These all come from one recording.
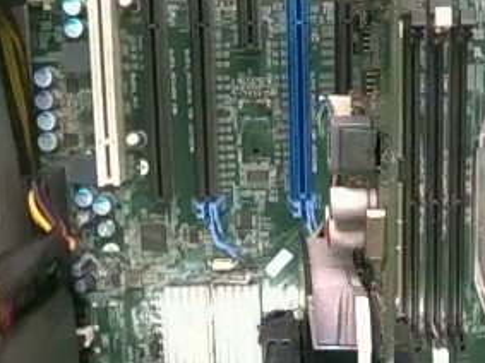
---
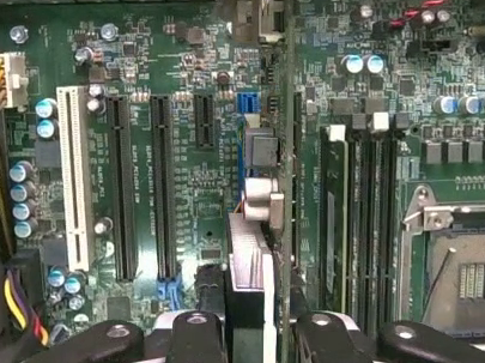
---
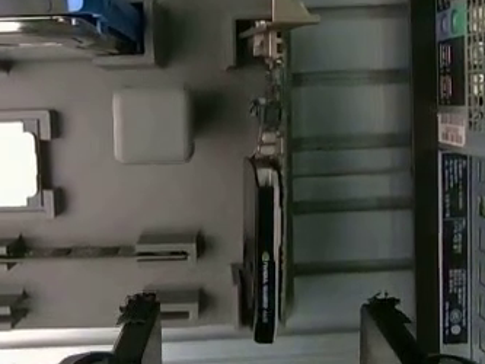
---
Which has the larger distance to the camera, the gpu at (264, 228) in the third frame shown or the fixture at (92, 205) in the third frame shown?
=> The fixture
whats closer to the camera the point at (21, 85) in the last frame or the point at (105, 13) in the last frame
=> The point at (105, 13) in the last frame
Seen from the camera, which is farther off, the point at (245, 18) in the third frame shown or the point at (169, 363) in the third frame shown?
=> The point at (169, 363) in the third frame shown
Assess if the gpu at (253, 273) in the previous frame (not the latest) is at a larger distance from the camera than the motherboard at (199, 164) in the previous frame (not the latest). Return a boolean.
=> False
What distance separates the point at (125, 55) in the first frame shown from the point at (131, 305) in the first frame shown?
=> About 0.112 m
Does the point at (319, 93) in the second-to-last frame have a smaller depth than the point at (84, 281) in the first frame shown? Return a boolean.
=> True
